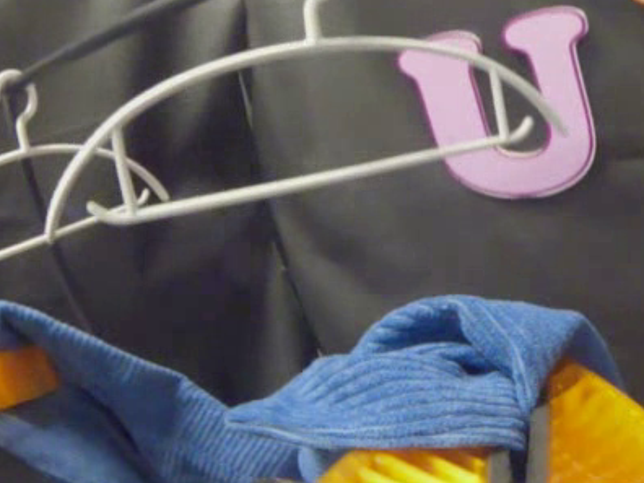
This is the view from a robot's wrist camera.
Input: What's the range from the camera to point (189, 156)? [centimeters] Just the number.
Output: 90.9
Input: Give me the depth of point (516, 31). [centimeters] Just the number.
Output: 62.1
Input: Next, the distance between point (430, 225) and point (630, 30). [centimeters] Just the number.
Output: 46.4
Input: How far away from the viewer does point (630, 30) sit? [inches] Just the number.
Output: 20.4
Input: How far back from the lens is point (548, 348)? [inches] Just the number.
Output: 4.7
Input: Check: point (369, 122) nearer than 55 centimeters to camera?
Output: no
